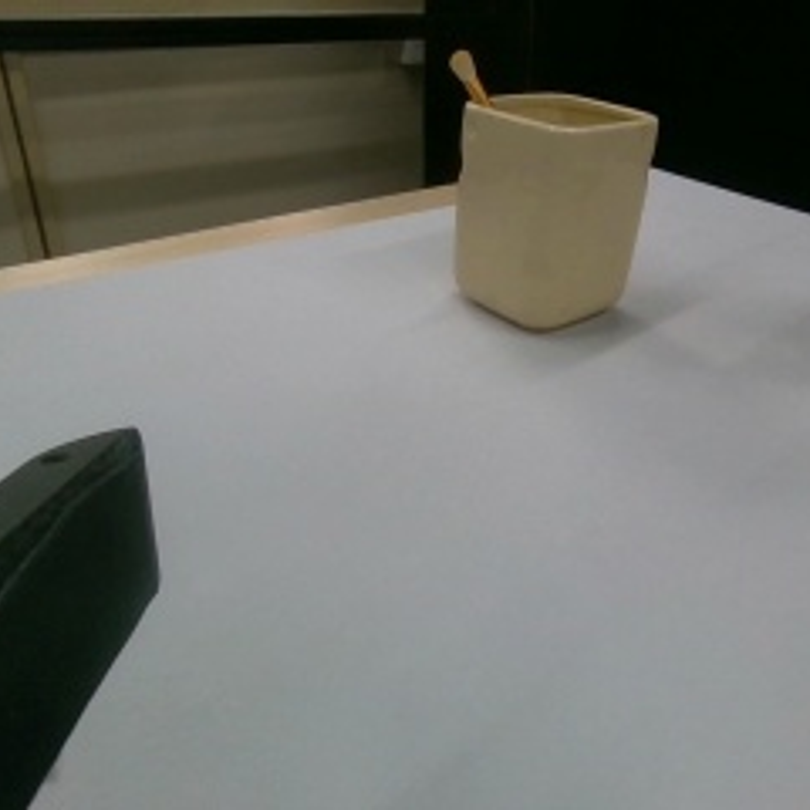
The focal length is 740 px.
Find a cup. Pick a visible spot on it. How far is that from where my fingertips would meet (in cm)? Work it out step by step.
Where the fingertips would meet: pixel (492, 453), depth ~ 11.4 cm
Cup: pixel (555, 146), depth ~ 35.0 cm
Ahead = object depth - fingertip depth = 35.0 - 11.4 = 23.6 cm
Right of the fingertips ~ 5.0 cm
Down from the fingertips ~ -13.1 cm
Distance = sqrt(ahead**2 + right**2 + down**2) = sqrt(23.6**2 + 5.0**2 + (-13.1)**2) = 27.5 cm
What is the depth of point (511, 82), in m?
1.511
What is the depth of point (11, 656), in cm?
6.3
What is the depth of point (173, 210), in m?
1.562
